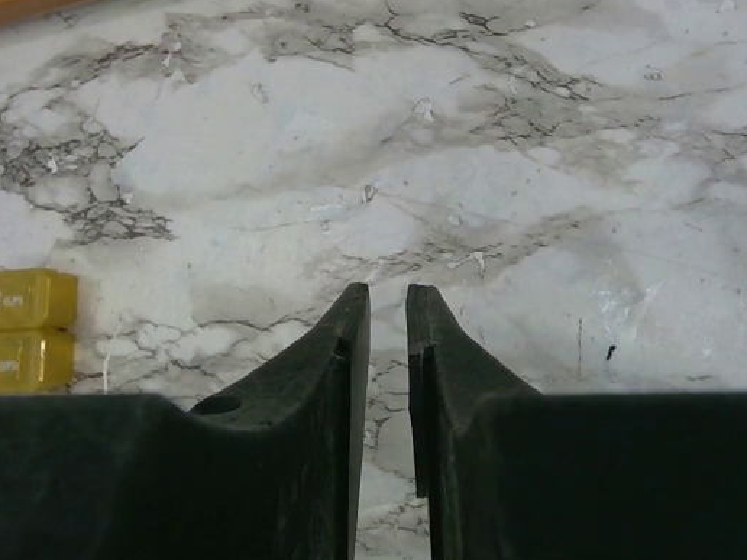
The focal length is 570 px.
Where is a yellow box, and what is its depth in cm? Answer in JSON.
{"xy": [15, 300], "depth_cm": 26.7}
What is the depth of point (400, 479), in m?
0.233
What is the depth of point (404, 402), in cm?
23.8
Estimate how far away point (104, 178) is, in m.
0.297
